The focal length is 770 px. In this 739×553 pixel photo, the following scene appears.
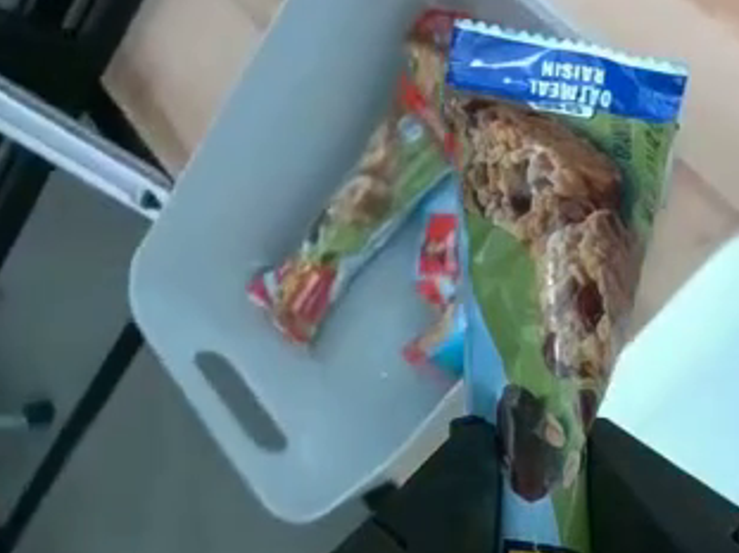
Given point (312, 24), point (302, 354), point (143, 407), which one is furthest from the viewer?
point (143, 407)

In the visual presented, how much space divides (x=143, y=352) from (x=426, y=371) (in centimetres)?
155.0

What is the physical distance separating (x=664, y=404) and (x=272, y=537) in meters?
1.420

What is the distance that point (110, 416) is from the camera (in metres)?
1.839

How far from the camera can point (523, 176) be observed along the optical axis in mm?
102

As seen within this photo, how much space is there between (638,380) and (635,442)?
120 mm

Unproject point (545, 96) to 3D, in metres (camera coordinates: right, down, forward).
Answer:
(0.024, -0.024, 0.104)

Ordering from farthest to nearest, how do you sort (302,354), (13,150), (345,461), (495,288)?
(13,150) > (302,354) > (345,461) > (495,288)

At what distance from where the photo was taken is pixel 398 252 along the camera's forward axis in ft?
1.095

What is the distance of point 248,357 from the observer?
1.127 feet

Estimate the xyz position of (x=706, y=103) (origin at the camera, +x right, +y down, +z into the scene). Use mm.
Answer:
(123, -64, 273)

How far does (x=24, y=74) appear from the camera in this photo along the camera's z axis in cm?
46.1

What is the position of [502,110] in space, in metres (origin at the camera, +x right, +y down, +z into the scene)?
(0.018, -0.022, 0.105)

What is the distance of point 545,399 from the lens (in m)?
0.091

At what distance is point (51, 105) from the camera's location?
476 millimetres

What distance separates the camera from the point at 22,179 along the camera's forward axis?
52.6 centimetres

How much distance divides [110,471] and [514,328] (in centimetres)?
188.7

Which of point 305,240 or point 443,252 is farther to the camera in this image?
point 305,240

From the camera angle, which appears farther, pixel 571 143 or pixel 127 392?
pixel 127 392

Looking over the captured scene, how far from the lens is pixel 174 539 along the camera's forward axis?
1.688m

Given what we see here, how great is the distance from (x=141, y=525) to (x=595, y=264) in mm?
1828

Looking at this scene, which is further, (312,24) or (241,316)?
(241,316)

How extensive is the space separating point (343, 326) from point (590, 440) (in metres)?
0.267
